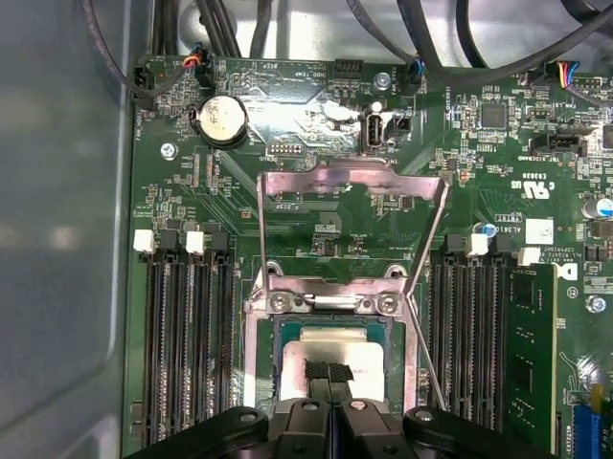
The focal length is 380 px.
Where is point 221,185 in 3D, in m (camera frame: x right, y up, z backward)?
(-0.037, 0.022, -0.170)

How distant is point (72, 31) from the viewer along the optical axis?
0.124m

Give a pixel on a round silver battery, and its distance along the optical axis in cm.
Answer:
[219,119], 16.4 cm

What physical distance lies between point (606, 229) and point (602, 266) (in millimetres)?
17

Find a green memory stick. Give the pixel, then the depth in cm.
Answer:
[532,354], 14.9 cm

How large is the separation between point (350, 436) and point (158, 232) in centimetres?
11.6

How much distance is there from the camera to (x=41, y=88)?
11.1cm

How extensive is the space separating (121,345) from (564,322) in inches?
7.86

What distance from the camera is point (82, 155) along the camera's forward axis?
0.134m

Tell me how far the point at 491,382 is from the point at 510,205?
0.081 metres

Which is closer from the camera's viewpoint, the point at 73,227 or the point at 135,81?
the point at 73,227

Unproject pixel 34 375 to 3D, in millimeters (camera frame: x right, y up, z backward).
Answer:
(-81, -42, -112)

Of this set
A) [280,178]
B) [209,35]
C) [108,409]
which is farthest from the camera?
[209,35]

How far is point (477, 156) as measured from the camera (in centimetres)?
17.4

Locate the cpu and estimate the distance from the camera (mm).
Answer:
(330, 350), 161 mm

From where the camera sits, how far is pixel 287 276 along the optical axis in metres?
0.167

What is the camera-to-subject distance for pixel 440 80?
0.518 feet

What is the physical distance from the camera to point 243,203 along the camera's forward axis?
170mm

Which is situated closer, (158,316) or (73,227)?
(73,227)

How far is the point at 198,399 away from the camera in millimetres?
165

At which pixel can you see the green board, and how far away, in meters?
[317, 115], 0.172 meters
